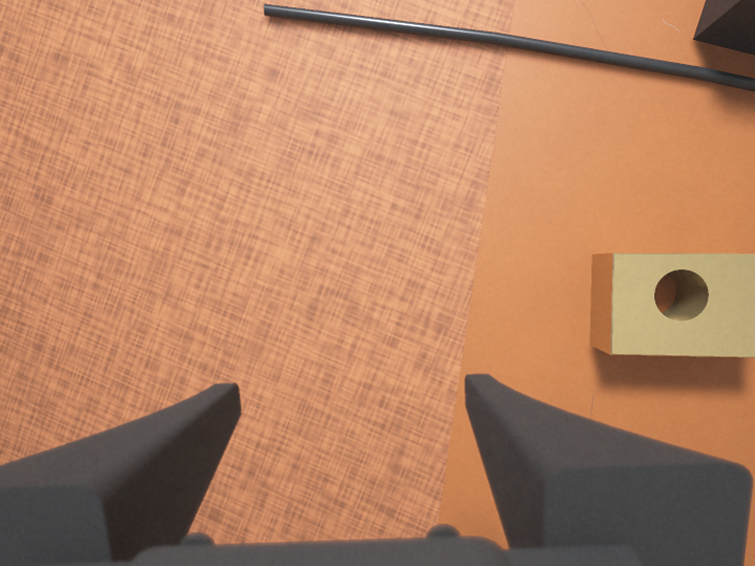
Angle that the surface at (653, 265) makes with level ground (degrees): 0
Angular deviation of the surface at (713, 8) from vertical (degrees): 0
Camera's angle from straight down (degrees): 5
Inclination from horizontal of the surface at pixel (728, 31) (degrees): 90
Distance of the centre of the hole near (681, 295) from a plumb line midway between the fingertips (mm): 137
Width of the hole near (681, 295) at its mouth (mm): 23
